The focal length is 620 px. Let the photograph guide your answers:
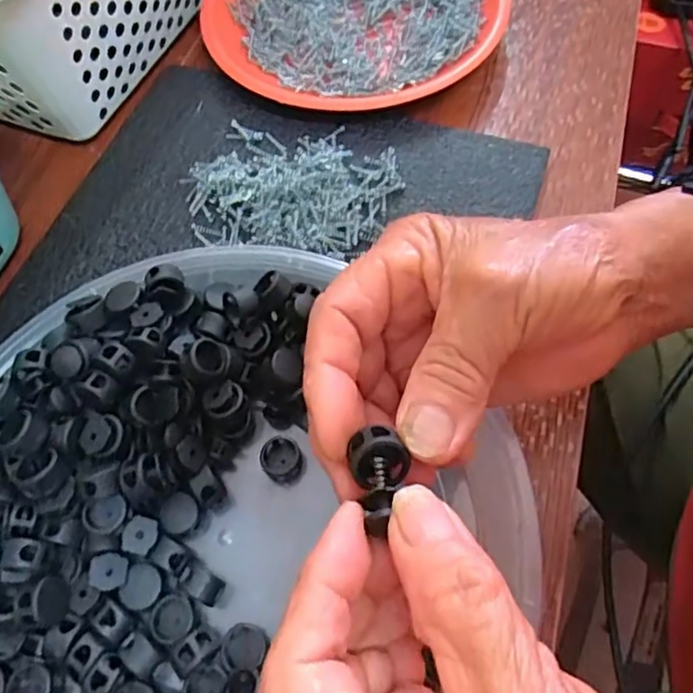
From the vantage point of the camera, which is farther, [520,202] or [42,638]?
[520,202]

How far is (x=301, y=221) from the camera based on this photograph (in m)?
0.318

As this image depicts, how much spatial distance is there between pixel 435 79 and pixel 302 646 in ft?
1.020

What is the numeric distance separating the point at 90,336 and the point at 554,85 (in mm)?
313

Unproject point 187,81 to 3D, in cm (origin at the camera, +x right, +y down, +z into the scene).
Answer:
(-9.9, -16.6, 37.6)

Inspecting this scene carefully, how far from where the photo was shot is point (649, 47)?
1.619 ft

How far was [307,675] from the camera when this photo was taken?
0.143 metres

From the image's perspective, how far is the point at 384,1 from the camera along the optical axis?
1.310 feet

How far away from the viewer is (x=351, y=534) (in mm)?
168

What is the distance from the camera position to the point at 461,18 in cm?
37.4

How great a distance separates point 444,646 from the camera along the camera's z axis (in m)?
0.147

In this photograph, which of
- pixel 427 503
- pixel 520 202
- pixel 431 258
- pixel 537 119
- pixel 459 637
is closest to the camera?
pixel 459 637

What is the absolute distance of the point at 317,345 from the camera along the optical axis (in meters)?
0.193

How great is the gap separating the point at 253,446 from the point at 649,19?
0.487 metres

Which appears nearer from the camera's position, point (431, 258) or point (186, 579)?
point (431, 258)

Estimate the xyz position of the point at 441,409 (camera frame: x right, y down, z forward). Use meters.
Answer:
(0.028, 0.018, 0.188)

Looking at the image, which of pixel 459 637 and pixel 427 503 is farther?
pixel 427 503

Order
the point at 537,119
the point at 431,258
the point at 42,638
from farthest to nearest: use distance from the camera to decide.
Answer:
the point at 537,119 > the point at 42,638 > the point at 431,258

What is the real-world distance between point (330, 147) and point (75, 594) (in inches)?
9.63

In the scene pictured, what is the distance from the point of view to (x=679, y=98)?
0.519 meters

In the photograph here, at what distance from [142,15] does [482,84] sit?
0.213m

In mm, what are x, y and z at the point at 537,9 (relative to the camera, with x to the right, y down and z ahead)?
(134, -236, 412)

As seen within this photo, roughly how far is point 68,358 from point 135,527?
73 millimetres
